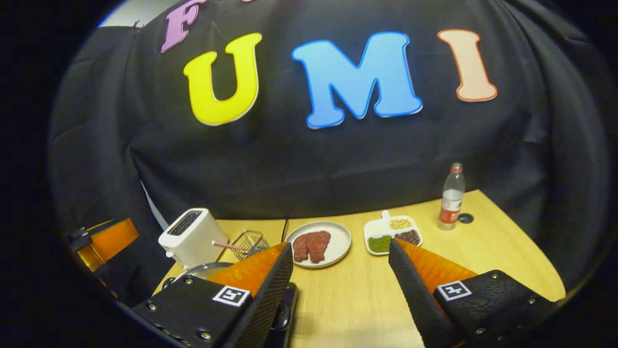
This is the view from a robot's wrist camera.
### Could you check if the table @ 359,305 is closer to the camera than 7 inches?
No

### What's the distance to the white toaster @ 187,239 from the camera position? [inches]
About 18 inches

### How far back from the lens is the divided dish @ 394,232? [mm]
About 522 millimetres

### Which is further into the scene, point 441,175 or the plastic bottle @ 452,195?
Point 441,175

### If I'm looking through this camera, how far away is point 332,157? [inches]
About 23 inches

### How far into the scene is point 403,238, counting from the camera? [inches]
About 19 inches

